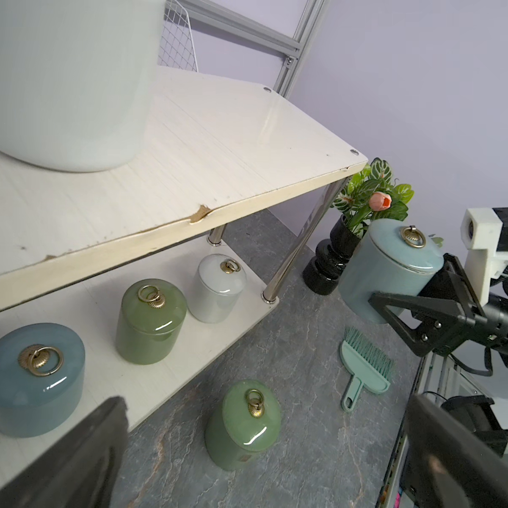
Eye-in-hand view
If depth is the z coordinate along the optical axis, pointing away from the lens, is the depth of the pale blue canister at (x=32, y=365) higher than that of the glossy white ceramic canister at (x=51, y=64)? yes
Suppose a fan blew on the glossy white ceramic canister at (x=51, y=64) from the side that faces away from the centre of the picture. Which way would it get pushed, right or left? right
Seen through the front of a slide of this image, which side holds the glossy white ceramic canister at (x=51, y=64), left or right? left
